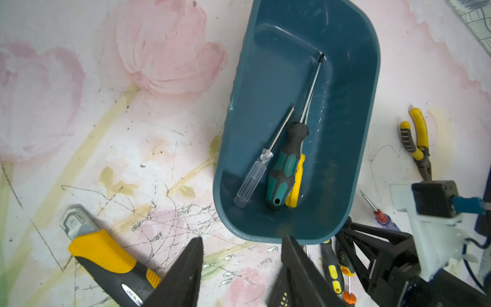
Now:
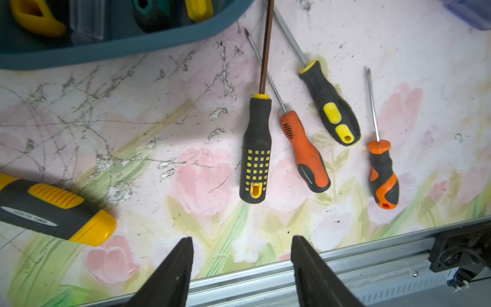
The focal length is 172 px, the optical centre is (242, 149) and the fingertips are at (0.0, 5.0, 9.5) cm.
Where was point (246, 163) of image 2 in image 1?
[281, 299]
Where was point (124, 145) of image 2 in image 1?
[212, 253]
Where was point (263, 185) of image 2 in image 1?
out of view
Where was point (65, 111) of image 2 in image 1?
[193, 222]
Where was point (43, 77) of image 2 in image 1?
[196, 201]
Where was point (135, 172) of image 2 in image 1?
[207, 275]
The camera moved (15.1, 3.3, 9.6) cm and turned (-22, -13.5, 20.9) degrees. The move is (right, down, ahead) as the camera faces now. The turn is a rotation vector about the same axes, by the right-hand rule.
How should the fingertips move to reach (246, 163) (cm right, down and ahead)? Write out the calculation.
Same point in image 1: (281, 299)
Lens distortion: small
With the camera's turn undone = (281, 299) rotated by (22, 13.5, -20.9) degrees = (350, 192)
Parallax in x = 350 - 246 = 104 px
Pixels from centre = 350 - 242 = 108 px
Depth = (focal length * move right - pixels from centre * move ahead) / parallax = (172 * 15.1 - 108 * 9.6) / 104 = (2597.2 - 1036.8) / 104 = 1560.4 / 104 = 15.0 cm
Right of the camera = (x - centre x) * depth / focal length = (246 - 242) * 15.0 / 172 = 0.3 cm
Down from the camera = (y - centre y) * depth / focal length = (163 - 149) * 15.0 / 172 = 1.2 cm
Offset = (right, down, depth) - fingertips = (0.3, 1.2, 15.0) - (0.0, 5.0, 9.5) = (0.3, -3.8, 5.5) cm
Would the fingertips close on that exact spot? no
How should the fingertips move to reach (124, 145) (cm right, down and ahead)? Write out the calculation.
Same point in image 1: (212, 253)
Lens distortion: small
With the camera's turn undone = (212, 253) rotated by (22, 13.5, -20.9) degrees = (277, 175)
Parallax in x = 277 - 124 = 153 px
Pixels from centre = 277 - 242 = 35 px
Depth = (focal length * move right - pixels from centre * move ahead) / parallax = (172 * 15.1 - 35 * 9.6) / 153 = (2597.2 - 336) / 153 = 2261.2 / 153 = 14.8 cm
Right of the camera = (x - centre x) * depth / focal length = (124 - 242) * 14.8 / 172 = -10.2 cm
Down from the camera = (y - centre y) * depth / focal length = (145 - 149) * 14.8 / 172 = -0.3 cm
Offset = (right, down, depth) - fingertips = (-10.2, -0.3, 14.8) - (0.0, 5.0, 9.5) = (-10.2, -5.3, 5.3) cm
Would the fingertips close on that exact spot? no
